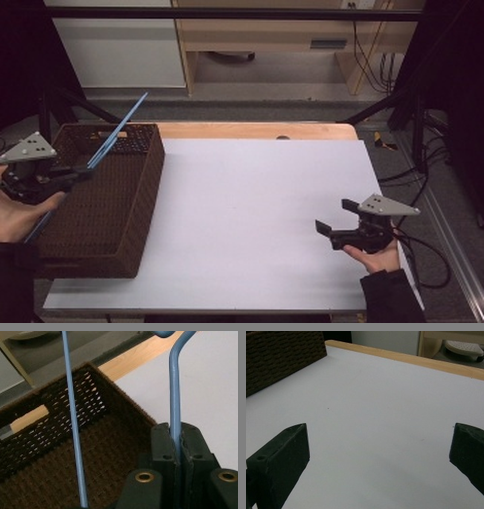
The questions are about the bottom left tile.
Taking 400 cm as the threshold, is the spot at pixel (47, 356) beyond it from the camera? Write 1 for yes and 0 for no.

0

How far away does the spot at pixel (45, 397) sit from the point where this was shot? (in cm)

35.5 cm from the camera.

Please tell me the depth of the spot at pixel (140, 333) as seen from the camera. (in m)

1.611 m, roughly.

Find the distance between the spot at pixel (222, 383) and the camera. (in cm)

Maybe 42.4 cm.

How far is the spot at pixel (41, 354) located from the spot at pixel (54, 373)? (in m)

That's roughly 0.270 m.

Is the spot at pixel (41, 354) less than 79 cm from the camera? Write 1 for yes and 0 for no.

0

